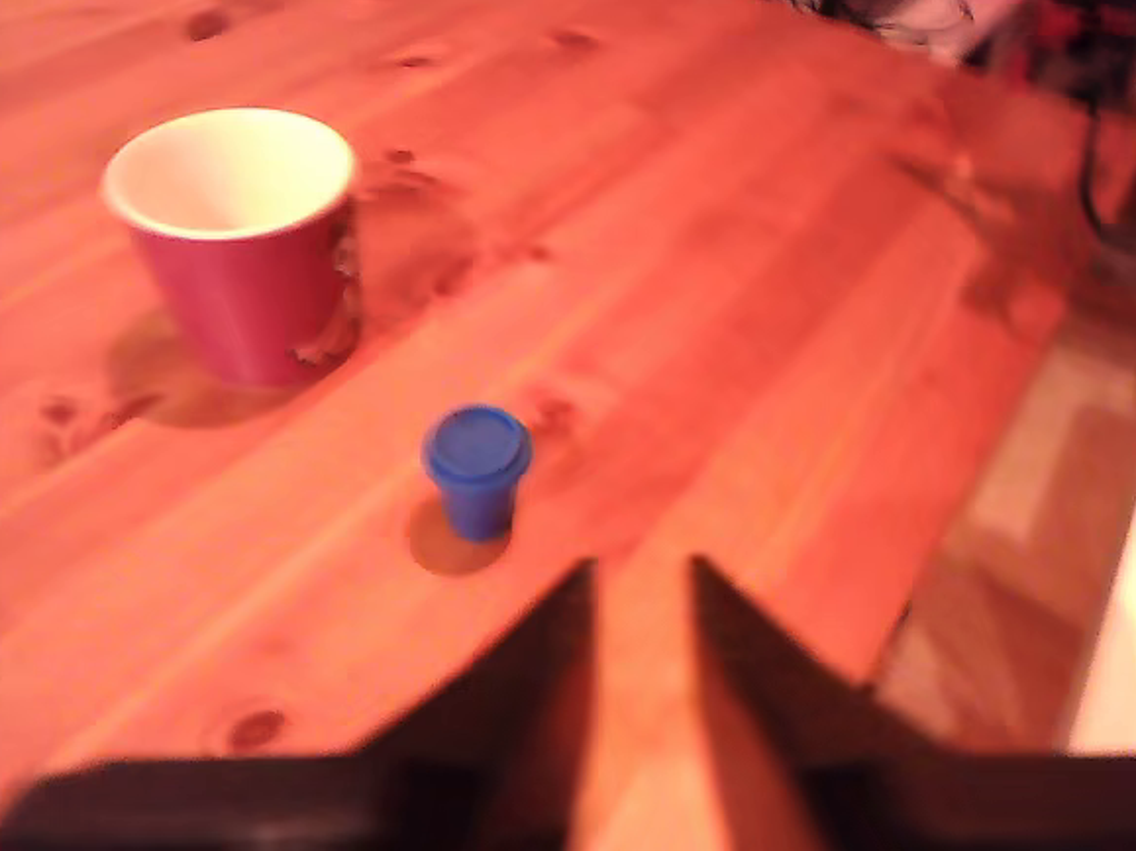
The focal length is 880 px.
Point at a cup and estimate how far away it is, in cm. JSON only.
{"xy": [236, 244], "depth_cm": 29.4}
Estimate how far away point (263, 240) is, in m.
0.30
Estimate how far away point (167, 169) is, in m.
0.34
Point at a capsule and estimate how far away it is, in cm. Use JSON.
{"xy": [475, 467], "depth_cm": 28.6}
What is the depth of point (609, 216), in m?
0.46
